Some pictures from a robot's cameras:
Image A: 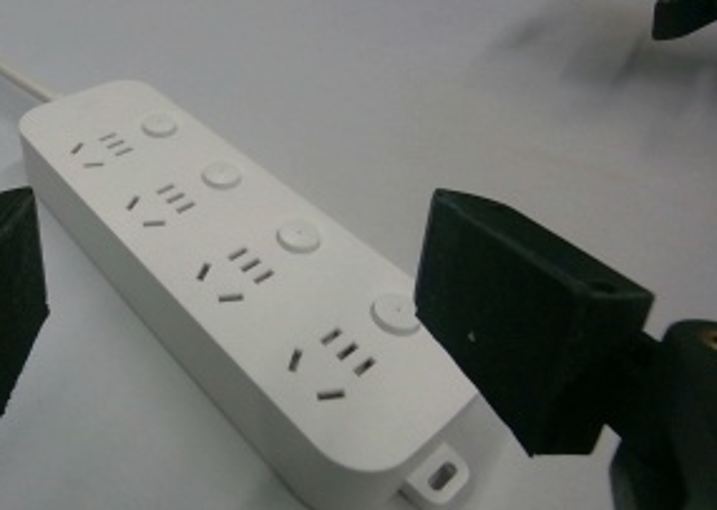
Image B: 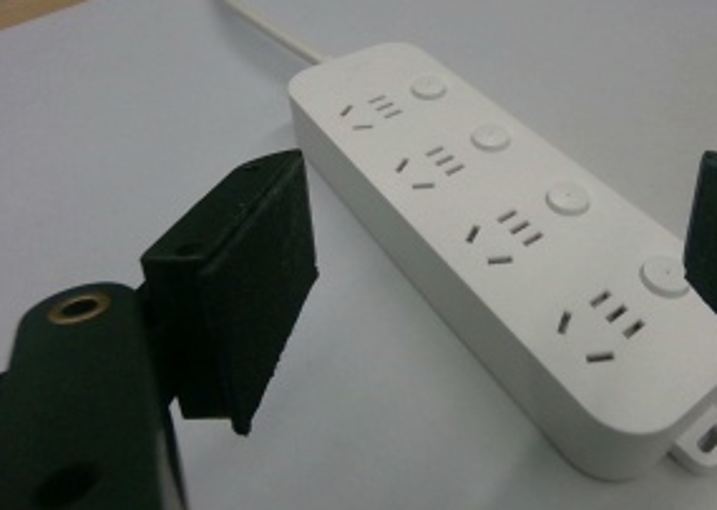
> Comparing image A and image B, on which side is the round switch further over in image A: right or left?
Left
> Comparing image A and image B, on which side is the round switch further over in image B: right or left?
Right
